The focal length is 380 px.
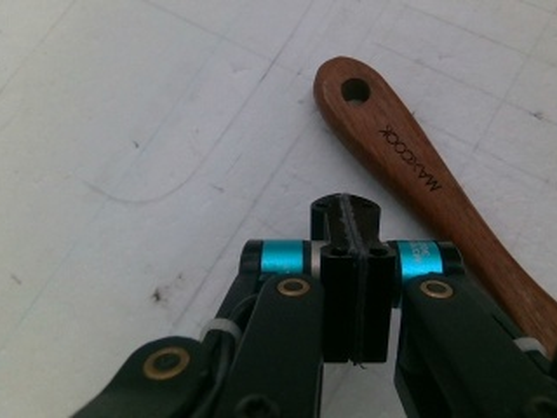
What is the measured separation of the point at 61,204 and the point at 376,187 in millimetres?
116

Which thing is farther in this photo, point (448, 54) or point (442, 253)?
point (448, 54)

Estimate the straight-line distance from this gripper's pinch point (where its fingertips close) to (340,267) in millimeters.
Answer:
38

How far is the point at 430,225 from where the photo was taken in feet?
0.363

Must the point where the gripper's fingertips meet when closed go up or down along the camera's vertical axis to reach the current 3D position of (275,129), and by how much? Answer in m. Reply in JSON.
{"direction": "up", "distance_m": 0.036}

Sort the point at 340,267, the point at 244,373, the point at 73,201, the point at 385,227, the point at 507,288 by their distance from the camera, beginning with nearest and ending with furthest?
the point at 244,373
the point at 340,267
the point at 507,288
the point at 385,227
the point at 73,201

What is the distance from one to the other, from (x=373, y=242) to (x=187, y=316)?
0.074 meters

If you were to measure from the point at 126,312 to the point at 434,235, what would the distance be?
0.104m

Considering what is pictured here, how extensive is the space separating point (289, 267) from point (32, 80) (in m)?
0.151

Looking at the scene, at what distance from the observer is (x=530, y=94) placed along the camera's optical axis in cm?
12.0

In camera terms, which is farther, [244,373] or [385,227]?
[385,227]

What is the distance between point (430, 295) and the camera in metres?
0.064

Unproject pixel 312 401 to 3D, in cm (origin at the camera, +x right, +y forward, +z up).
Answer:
(0.4, 4.5, -2.3)

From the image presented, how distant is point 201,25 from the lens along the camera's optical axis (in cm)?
15.5

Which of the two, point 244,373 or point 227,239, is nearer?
point 244,373

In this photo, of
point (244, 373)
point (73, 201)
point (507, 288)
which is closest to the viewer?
point (244, 373)

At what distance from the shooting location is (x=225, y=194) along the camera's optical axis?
0.439 ft

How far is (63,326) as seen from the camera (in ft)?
0.438

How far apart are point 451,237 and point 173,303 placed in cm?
9.0

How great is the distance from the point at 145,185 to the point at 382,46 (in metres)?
0.100

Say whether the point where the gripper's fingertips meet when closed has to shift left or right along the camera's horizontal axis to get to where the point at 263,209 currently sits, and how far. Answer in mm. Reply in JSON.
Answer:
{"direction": "left", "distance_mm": 22}

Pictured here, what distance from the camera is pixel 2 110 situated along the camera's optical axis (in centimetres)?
16.4

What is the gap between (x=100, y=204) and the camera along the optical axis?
0.469ft

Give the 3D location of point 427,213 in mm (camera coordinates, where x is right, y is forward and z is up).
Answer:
(44, 109, -1)

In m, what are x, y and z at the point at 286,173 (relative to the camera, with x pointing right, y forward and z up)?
(0.003, 0.131, 0.012)

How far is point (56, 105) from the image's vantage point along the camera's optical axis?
0.522 feet

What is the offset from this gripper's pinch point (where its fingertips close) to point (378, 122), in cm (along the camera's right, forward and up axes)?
(1.4, 0.3, 3.4)
